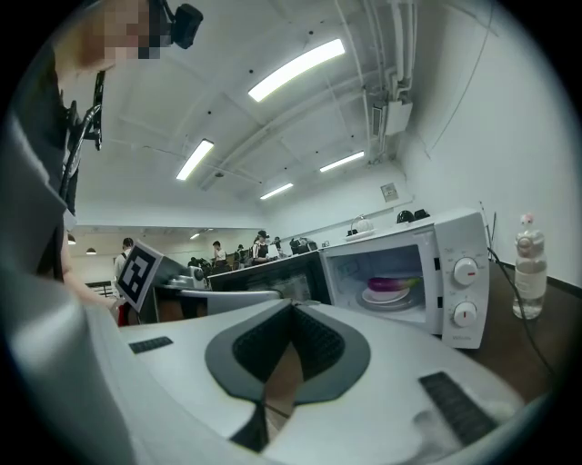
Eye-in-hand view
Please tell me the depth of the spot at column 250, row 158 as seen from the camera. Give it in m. 3.24 m
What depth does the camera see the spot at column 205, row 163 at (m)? 2.84 m
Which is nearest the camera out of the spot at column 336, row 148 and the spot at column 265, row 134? The spot at column 265, row 134
